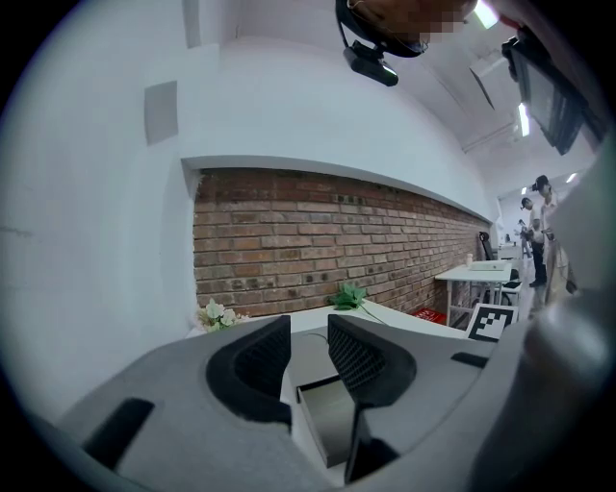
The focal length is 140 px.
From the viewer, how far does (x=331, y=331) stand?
0.101m

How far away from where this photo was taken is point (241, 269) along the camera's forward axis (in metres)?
0.578

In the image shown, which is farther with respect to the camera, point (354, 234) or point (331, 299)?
point (354, 234)

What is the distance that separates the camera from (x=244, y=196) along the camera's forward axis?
61.5cm

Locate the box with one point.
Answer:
(322, 407)

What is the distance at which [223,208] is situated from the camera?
0.581 m

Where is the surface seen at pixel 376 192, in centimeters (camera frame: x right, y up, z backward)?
(44.9, 34.2, -86.3)

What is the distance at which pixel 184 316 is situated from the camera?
393mm

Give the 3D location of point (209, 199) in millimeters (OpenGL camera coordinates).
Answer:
(-441, 206, -562)

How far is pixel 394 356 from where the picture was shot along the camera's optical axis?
0.163 feet

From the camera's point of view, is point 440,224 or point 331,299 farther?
point 440,224

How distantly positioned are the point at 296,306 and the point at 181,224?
59.3cm

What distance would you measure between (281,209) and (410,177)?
85.6 centimetres

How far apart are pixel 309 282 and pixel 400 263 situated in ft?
2.118

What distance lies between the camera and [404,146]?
0.819 metres

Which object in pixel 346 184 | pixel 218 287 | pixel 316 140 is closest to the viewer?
pixel 218 287

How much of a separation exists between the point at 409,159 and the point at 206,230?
51.17 inches

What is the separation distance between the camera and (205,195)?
0.558m
